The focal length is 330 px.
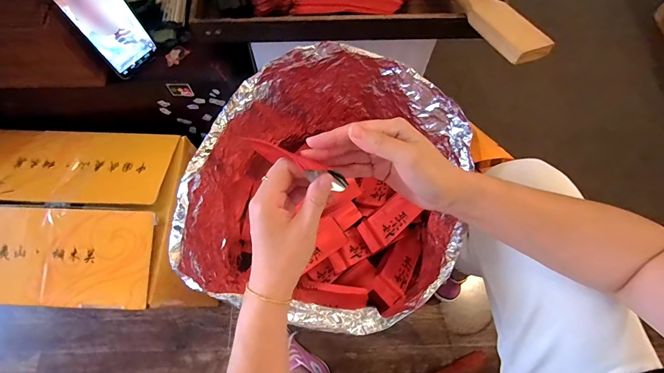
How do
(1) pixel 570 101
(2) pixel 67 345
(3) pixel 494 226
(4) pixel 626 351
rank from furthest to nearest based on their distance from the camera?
(1) pixel 570 101 > (2) pixel 67 345 > (4) pixel 626 351 > (3) pixel 494 226

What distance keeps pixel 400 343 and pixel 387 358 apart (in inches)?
1.76

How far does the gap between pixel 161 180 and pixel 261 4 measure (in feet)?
1.062

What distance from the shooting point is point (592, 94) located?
102.1 centimetres

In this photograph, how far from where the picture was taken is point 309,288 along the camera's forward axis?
0.552 meters

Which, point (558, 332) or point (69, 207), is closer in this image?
point (558, 332)

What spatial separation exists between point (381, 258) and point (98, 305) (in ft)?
1.510

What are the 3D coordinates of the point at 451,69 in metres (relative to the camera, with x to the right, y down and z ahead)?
(0.444, -0.435, 1.228)

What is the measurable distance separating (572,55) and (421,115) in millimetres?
900

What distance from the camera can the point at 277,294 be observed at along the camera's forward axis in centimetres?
28.7

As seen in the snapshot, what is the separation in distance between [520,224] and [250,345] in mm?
265

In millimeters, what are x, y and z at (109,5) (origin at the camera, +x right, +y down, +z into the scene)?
(-310, -251, 459)

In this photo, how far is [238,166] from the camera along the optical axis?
1.838 feet

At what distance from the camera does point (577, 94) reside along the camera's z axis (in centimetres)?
103.6

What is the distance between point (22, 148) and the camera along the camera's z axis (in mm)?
604

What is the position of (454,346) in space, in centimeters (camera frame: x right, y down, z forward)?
(28.6, 37.3, 76.6)

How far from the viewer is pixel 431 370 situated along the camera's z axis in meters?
0.738

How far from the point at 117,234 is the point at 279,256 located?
1.243ft

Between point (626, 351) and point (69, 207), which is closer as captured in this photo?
point (626, 351)

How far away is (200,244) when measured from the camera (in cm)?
43.8

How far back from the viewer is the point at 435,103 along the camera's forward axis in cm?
44.6

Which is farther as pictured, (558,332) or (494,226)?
(558,332)

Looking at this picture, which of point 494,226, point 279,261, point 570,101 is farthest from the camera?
point 570,101
